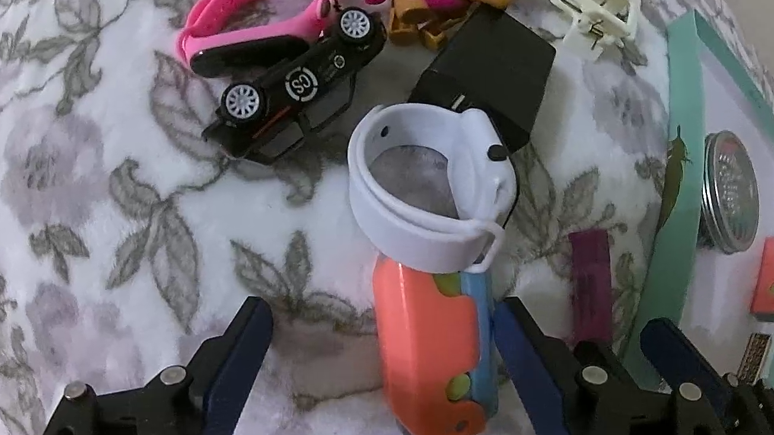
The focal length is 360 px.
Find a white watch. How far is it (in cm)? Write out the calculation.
Location: (422, 240)
Opposite edges: (349, 188), (515, 188)
Span in the image = 515 - 349 = 166 px
True span: about 4.6 cm
Depth = focal length * true span / span in the image = 360 * 4.6 / 166 = 10.0 cm
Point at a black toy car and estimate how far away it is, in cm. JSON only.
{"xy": [254, 114], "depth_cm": 9.9}
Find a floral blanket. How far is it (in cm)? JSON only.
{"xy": [79, 237], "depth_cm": 11.0}
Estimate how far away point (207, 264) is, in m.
0.119
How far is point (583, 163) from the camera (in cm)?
14.9
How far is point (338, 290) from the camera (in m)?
0.125
